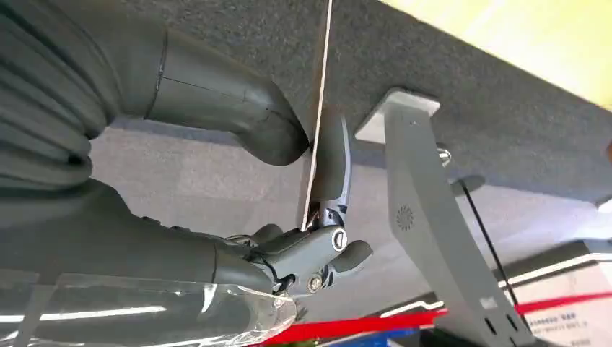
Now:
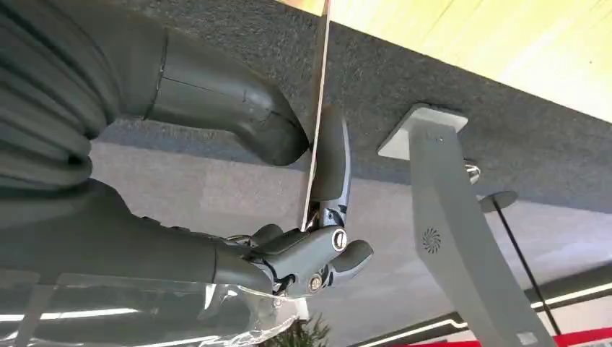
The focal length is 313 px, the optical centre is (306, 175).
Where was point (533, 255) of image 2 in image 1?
[498, 237]
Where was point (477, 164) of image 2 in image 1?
[448, 148]
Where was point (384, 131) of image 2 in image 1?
[361, 115]
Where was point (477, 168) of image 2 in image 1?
[448, 153]
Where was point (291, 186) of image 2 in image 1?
[270, 169]
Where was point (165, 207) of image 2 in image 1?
[141, 190]
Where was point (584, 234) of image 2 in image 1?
[542, 217]
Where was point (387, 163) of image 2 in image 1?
[364, 147]
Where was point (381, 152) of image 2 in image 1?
[358, 136]
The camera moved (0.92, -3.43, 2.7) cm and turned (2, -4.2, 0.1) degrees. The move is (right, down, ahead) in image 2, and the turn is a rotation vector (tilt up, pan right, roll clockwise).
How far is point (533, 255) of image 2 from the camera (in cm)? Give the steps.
Same point in image 1: (498, 237)
Lens distortion: small
Without the rotation = (498, 237) rotated by (-2, 4.2, -0.1) degrees = (533, 251)
Disparity in y = 251 − 255 = -4 px, too small to triangulate
Depth by eye ≈ 345.3 cm
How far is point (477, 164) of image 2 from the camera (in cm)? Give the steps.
Same point in image 1: (448, 148)
Lens distortion: small
Without the rotation = (448, 148) rotated by (-2, 4.2, -0.1) degrees = (476, 158)
Disparity in y = 158 − 164 = -6 px, too small to triangulate
Depth by eye ≈ 173.7 cm
